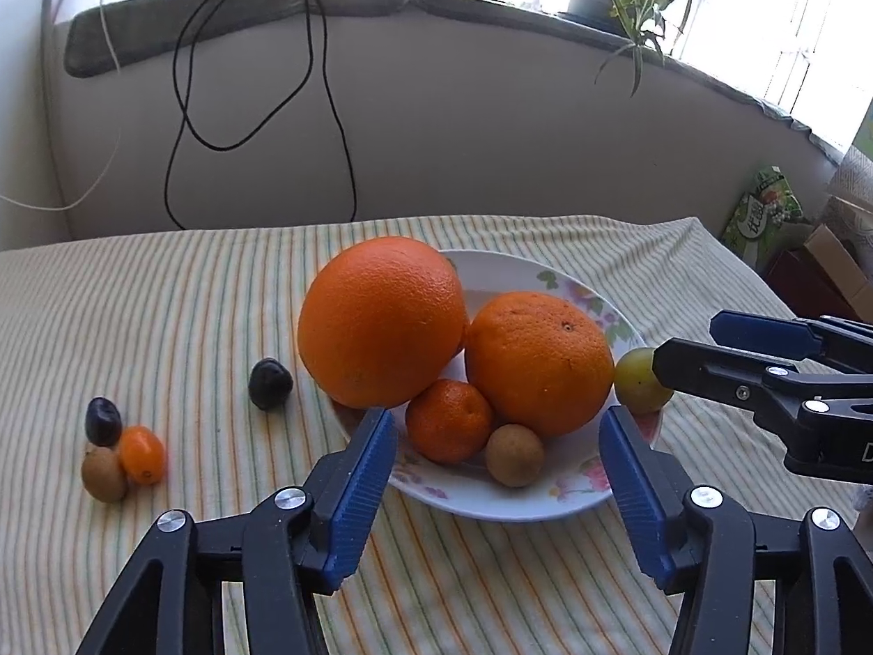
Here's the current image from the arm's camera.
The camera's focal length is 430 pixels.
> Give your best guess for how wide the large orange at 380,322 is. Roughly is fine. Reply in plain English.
It measures about 7 centimetres.
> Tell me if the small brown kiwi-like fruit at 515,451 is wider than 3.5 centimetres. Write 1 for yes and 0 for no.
0
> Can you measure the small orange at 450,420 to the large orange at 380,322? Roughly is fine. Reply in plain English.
~5 centimetres
